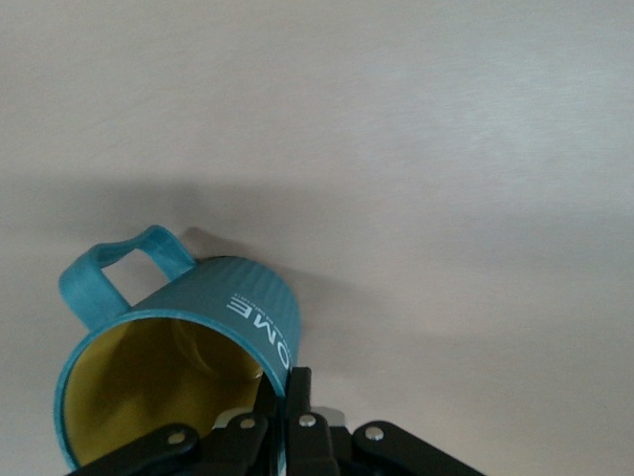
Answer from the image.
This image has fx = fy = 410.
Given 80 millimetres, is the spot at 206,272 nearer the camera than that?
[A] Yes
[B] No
[B]
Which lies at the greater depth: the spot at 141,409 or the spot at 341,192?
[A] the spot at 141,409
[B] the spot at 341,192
[B]
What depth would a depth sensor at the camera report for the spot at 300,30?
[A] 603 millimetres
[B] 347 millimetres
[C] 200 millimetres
[C]
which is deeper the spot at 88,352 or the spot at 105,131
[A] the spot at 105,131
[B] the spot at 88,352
[A]
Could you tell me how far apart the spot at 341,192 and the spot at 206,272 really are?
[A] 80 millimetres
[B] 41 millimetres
[A]
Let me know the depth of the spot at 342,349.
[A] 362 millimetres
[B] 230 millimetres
[B]
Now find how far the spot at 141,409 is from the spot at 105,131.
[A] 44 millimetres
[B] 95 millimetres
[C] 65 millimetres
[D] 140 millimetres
[D]
